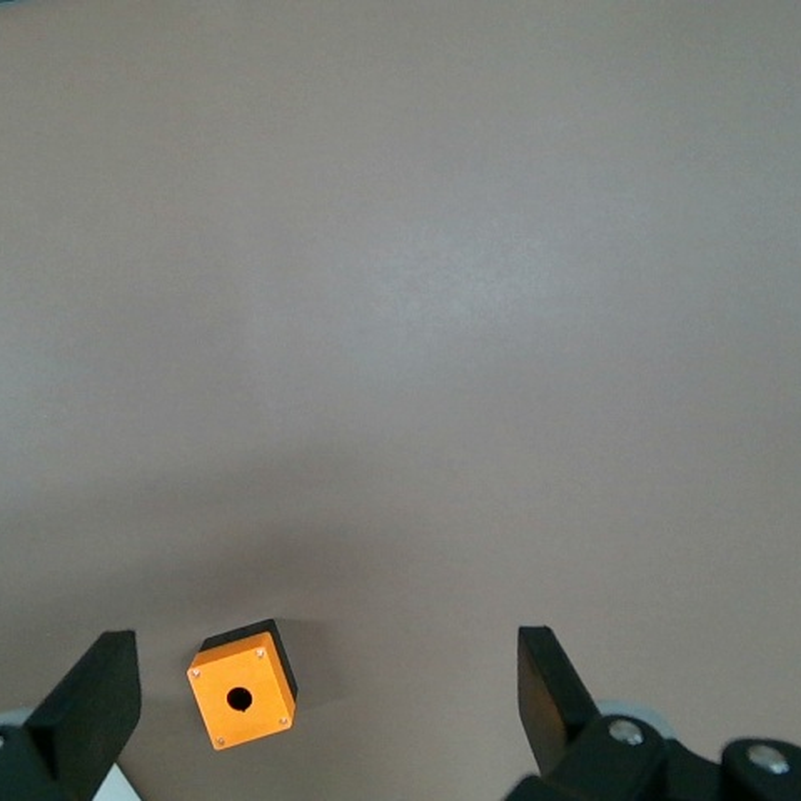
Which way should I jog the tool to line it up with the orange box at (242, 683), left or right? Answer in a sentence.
With respect to the fingers, the orange box at (242, 683) is located on the left.
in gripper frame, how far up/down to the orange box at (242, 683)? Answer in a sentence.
The TCP, moving up or down in the end effector's frame to center on the orange box at (242, 683), needs to go 9.0 in down.
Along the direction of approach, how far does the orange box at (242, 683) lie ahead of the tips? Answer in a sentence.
Measured along the approach axis, the fingertips are short of the orange box at (242, 683) by 14.6 in.
